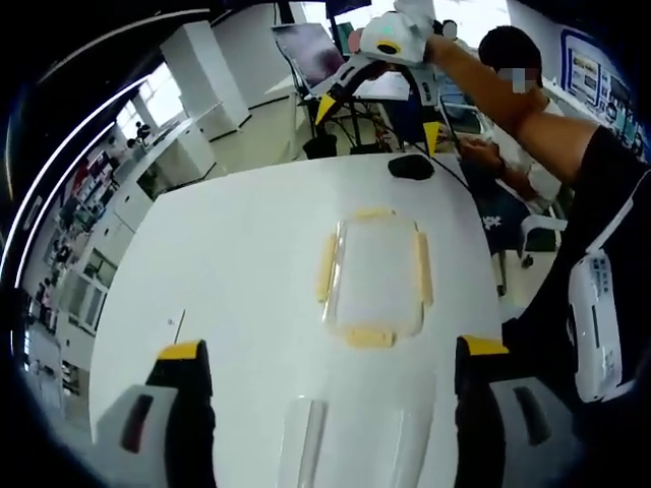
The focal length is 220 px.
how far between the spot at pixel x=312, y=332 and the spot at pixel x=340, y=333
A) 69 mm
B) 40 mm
B
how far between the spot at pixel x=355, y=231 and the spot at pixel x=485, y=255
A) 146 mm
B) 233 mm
B
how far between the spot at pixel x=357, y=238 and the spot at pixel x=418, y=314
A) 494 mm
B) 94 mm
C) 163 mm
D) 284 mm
C
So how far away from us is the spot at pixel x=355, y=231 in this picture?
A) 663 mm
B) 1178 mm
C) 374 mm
C
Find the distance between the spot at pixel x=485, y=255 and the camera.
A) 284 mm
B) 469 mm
A
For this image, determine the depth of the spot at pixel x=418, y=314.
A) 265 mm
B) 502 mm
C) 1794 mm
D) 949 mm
A
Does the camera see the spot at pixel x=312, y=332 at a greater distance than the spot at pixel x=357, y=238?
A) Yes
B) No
B
